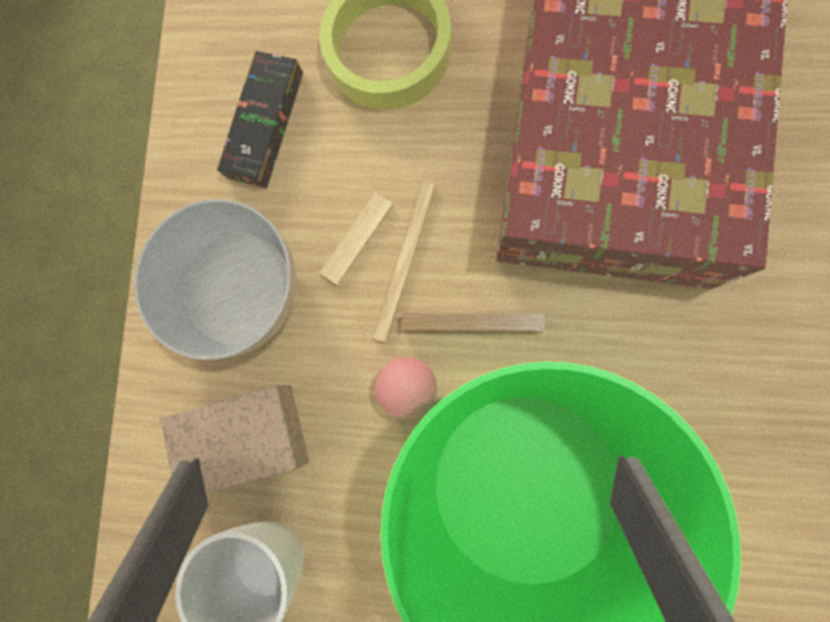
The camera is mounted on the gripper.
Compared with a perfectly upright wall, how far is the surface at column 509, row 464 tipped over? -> 90°.
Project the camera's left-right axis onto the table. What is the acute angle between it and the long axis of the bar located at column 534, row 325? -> 1°.
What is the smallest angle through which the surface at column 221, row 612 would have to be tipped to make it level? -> 82°.
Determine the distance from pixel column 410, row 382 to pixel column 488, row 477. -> 8.4 cm.
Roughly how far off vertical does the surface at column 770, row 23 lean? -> 90°.
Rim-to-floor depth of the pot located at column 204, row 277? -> 4.0 cm.
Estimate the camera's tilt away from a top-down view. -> 9°.
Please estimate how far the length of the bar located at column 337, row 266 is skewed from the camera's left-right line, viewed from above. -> 56°.
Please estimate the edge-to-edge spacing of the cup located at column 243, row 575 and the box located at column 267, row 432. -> 2.4 cm.
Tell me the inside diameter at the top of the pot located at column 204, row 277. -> 10.1 cm.
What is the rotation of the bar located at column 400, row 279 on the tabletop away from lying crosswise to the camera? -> 73°.
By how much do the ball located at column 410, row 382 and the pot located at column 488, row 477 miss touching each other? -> 1.5 cm.
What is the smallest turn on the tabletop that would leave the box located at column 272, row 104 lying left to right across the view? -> 74°.
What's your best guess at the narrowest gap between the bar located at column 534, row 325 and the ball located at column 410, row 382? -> 1.9 cm.
